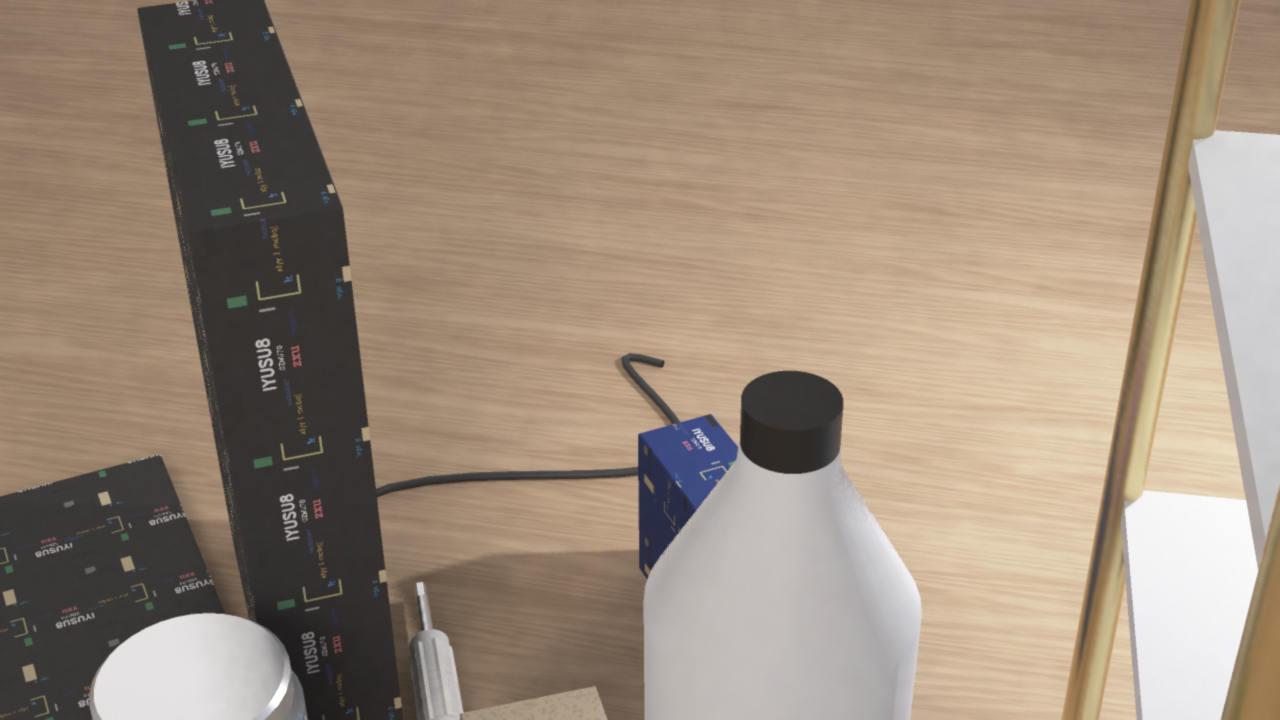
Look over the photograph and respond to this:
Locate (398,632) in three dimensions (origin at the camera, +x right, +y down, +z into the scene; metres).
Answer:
(-0.121, 0.136, 0.889)

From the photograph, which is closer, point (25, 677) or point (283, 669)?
point (283, 669)

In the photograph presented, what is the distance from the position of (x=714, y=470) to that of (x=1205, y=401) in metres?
0.356

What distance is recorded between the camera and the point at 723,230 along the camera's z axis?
1.212 metres

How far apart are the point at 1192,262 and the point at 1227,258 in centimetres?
65.4

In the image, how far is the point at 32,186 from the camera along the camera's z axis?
4.167 ft

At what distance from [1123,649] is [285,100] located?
19.03 inches

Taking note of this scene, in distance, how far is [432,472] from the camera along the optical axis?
3.265 feet

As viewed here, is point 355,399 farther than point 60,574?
No

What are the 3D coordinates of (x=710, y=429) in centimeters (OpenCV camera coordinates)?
(3.5, 3.4, 87.8)

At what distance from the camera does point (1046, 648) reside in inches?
34.50

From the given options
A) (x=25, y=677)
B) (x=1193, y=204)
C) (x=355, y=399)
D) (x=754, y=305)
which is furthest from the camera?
(x=754, y=305)

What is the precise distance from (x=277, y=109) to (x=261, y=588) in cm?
19.0

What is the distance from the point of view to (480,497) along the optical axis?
38.45 inches

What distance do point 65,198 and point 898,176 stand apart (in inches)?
23.29

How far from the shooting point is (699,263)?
3.862 feet

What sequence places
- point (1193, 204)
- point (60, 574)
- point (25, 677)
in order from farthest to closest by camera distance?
point (60, 574) → point (25, 677) → point (1193, 204)

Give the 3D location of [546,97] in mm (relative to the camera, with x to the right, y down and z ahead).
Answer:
(-73, -204, 1382)

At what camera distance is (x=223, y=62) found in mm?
728

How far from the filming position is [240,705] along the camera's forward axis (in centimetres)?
64.9

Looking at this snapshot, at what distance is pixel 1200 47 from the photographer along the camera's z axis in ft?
1.946

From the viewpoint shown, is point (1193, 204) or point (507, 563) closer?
point (1193, 204)

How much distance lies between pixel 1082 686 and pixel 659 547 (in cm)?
22.5
